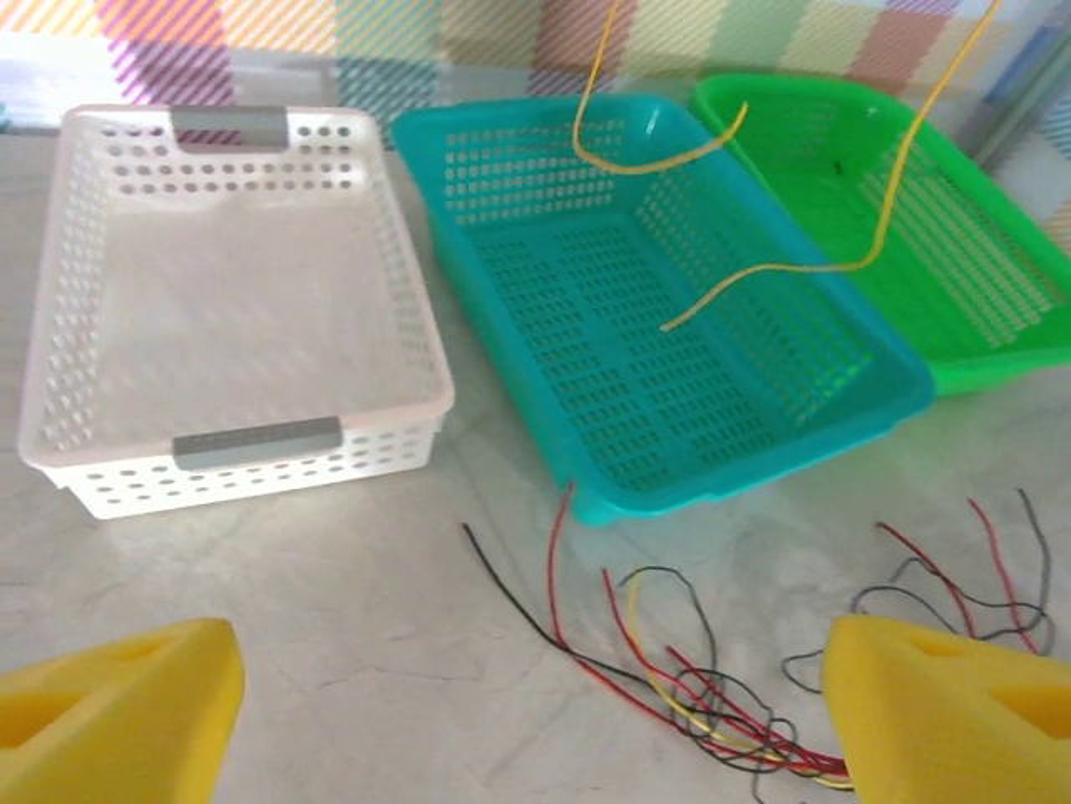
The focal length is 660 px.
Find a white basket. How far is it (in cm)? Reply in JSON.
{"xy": [236, 344], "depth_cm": 45.2}
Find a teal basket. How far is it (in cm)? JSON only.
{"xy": [566, 258], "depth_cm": 57.1}
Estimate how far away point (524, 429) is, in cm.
46.2
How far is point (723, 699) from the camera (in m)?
0.37
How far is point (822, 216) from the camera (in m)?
0.69
